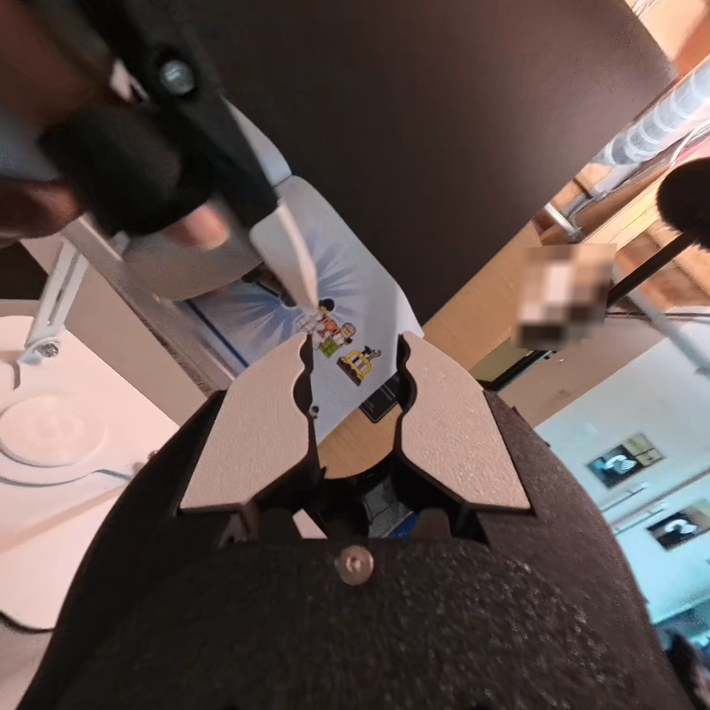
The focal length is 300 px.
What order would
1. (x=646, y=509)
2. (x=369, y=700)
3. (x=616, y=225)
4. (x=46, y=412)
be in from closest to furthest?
(x=369, y=700), (x=46, y=412), (x=616, y=225), (x=646, y=509)

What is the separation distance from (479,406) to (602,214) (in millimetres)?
4002

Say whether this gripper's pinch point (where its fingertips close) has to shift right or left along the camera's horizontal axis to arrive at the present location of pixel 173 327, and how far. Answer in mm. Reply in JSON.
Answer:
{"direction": "left", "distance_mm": 94}

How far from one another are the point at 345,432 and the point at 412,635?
139 millimetres

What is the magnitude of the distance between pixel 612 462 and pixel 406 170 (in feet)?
17.635

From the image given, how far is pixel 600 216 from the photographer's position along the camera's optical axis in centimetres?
300.5

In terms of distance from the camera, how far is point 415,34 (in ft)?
0.699

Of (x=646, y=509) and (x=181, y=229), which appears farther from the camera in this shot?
(x=646, y=509)

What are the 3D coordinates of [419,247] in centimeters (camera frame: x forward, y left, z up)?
(19.8, -4.3, 7.1)

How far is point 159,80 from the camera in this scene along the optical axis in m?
0.066

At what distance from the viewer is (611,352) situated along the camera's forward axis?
13.791 ft

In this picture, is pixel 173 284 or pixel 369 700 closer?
pixel 369 700

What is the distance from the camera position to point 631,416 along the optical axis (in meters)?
3.906

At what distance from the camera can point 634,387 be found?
12.665 feet

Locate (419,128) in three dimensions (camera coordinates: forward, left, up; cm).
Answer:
(20.6, -4.4, 15.6)

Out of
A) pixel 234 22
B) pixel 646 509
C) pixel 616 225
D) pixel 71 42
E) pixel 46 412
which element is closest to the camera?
pixel 71 42

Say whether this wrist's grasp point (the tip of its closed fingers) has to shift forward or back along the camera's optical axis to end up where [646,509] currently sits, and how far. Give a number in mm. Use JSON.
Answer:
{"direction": "forward", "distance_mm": 3820}

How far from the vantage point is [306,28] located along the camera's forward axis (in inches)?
7.83

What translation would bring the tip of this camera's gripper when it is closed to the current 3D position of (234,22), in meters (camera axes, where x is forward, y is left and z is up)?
(0.047, 0.077, 0.205)

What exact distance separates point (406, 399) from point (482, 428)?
0.028m

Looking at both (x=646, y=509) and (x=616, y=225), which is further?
(x=646, y=509)

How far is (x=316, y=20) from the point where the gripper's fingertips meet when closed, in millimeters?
226

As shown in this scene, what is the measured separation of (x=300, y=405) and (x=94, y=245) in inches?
5.62

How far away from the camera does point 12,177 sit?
8.4cm

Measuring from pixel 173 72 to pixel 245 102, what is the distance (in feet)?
0.510

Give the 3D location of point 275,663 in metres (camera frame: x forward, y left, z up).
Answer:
(0.040, 0.011, -0.041)

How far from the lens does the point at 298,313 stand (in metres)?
0.177
